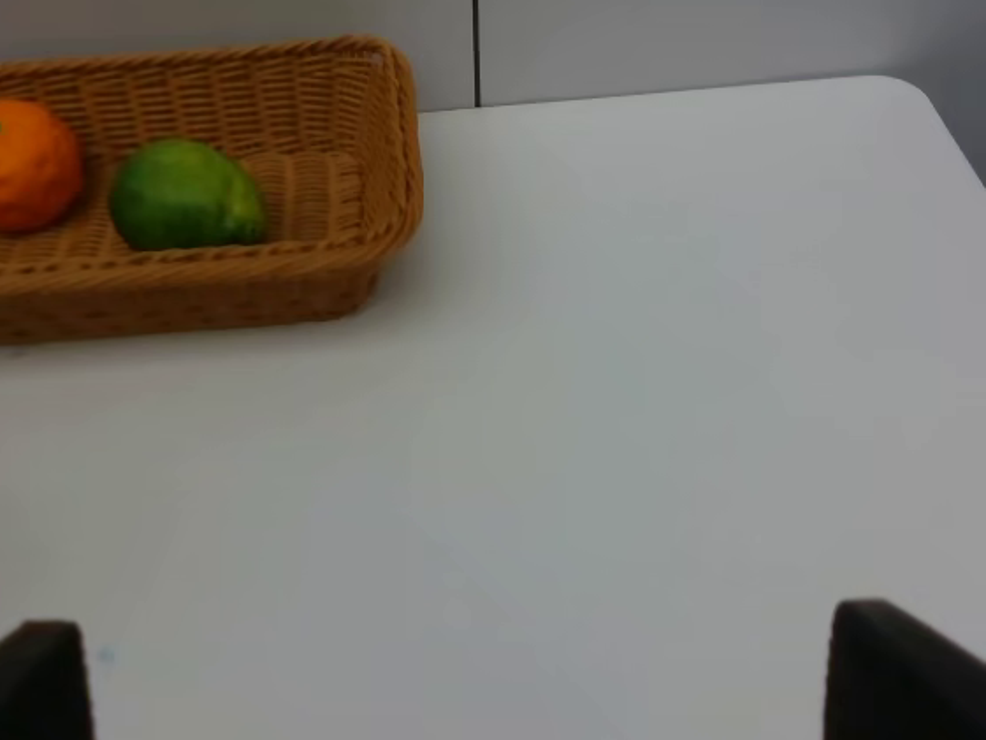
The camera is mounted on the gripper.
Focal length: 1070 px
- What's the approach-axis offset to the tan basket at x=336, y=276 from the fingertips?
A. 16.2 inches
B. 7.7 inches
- A. 16.2 inches
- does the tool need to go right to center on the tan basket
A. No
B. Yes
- A. No
